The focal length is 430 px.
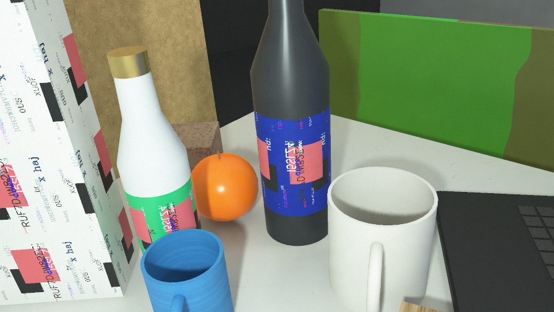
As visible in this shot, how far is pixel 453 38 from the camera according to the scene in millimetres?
728

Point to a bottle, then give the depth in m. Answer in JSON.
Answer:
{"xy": [150, 153], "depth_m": 0.352}

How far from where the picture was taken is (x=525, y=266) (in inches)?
15.92

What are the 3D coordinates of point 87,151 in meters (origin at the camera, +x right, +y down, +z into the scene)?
(-0.161, -0.003, 0.368)

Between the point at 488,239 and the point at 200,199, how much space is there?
305 millimetres

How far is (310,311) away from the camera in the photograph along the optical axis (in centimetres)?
39.1

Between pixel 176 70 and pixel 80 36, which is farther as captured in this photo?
pixel 176 70

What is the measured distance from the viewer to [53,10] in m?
0.328

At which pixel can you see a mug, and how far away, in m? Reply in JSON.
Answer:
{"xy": [396, 243], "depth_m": 0.339}

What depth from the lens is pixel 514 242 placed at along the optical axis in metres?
0.434

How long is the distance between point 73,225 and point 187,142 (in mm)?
230

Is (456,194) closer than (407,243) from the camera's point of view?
No

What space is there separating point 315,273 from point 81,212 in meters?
0.226

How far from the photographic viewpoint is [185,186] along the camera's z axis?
1.246 ft

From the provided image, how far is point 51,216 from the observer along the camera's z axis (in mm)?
374

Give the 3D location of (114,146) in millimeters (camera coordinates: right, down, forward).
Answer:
(-315, -19, 838)

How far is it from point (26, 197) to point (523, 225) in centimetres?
47.9

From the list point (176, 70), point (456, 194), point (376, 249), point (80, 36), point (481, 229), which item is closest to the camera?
point (376, 249)

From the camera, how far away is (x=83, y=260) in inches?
15.71
